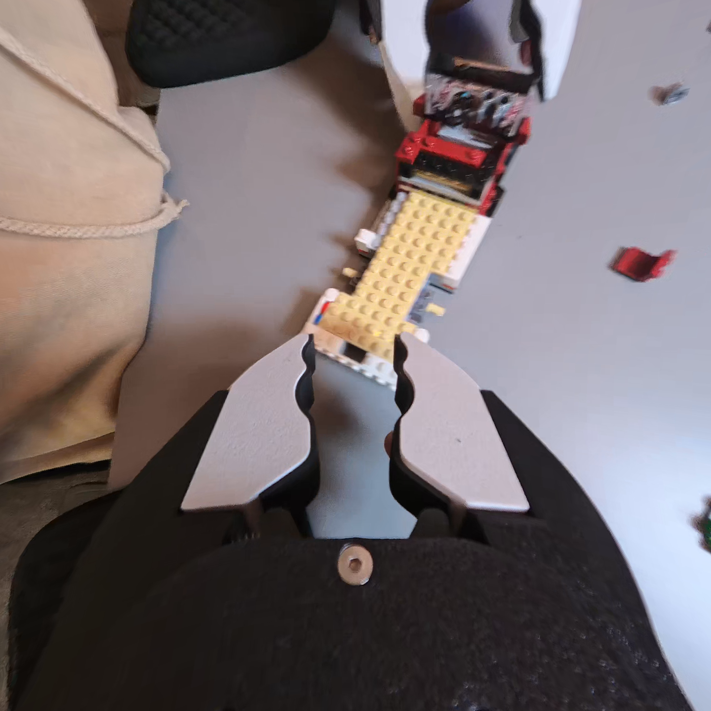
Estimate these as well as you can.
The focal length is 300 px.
How far is the spot at x=140, y=40 beyond the spot at x=592, y=250 as seen from the camera? (Unit: centimeters)

7.6 centimeters

What depth would a depth sensor at the camera report for the spot at x=408, y=73? (Unit: centimeters)

16.7 centimeters

How far is the spot at x=299, y=258 from me, looking through this camera? (Unit: centimeters)

20.4 centimeters

If you measured from the camera, would the spot at x=628, y=239 or the spot at x=296, y=460 be closer?

The spot at x=296, y=460

From where this photo was taken, how far away is the spot at x=9, y=524? (Unit: centimeters)

102.3 centimeters

Give the 3D distance separating the spot at x=140, y=40 and the spot at x=9, y=524. (Unit: centimeters)

152.5 centimeters

